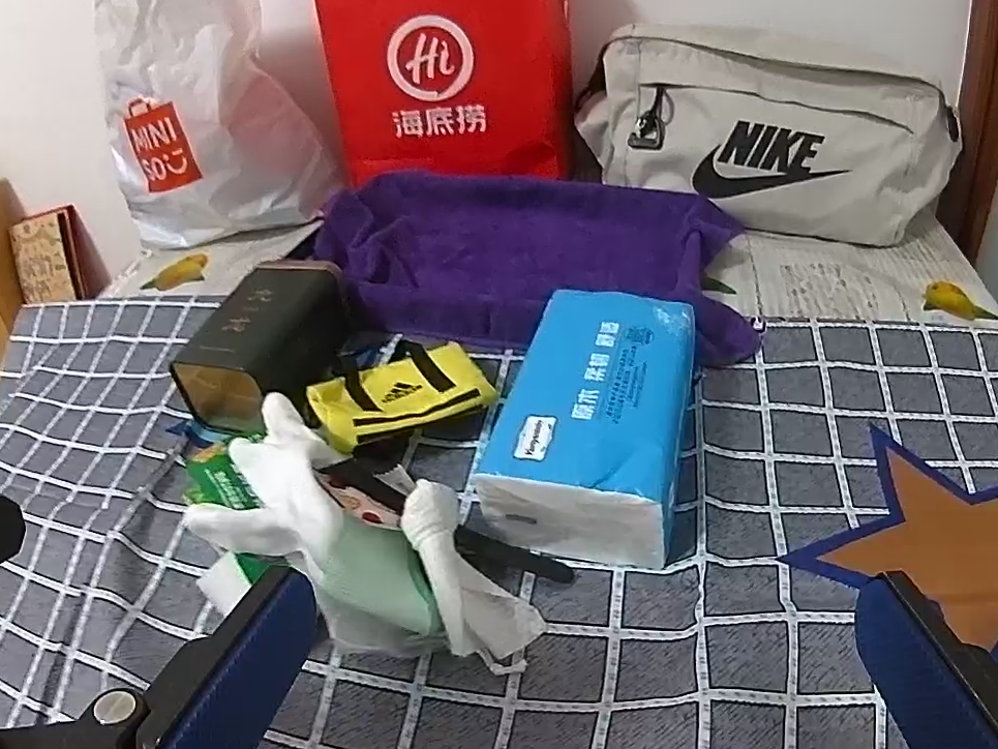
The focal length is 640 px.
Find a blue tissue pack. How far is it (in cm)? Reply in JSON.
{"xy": [575, 472], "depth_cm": 28.1}
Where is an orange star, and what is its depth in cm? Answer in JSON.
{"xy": [984, 556], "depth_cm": 28.9}
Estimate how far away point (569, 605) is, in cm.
28.8
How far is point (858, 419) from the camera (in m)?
0.377
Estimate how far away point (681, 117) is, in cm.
53.4
